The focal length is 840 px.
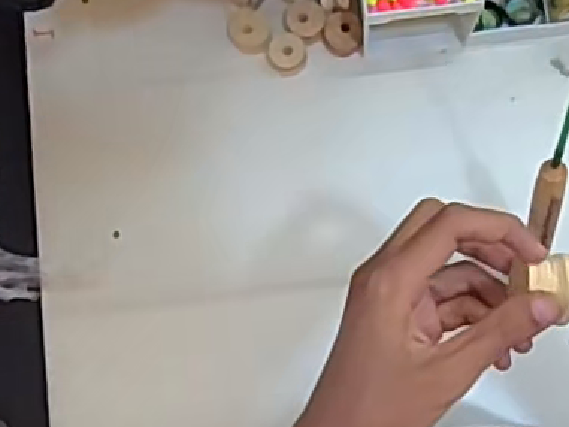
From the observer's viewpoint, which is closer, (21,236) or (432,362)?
(432,362)

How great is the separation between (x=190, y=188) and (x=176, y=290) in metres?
0.085

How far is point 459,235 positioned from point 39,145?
46.6cm

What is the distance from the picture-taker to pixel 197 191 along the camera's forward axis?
0.708 m

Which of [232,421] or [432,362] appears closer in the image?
[432,362]

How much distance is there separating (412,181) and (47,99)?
0.318 m

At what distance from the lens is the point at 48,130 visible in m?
0.729

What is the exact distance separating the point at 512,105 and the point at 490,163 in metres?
0.053

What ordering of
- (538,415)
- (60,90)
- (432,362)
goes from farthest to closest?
1. (60,90)
2. (538,415)
3. (432,362)

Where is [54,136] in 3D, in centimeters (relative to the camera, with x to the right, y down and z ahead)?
(-19.4, -6.5, 72.8)

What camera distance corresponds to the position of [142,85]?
28.52 inches

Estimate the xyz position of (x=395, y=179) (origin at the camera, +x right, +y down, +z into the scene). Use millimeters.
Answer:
(93, -28, 704)

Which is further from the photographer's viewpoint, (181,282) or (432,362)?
(181,282)

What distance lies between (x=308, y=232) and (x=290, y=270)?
1.41 inches

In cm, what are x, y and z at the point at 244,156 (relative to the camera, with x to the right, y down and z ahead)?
(-3.3, -4.8, 70.7)

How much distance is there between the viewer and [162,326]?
2.301 ft

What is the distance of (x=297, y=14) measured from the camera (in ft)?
2.301

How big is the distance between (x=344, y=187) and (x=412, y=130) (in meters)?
0.075

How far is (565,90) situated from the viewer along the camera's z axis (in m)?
0.688

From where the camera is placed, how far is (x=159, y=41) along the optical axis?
725mm

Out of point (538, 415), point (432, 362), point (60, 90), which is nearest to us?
point (432, 362)

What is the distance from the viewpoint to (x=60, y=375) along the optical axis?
69.5cm

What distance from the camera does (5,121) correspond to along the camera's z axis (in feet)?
2.381
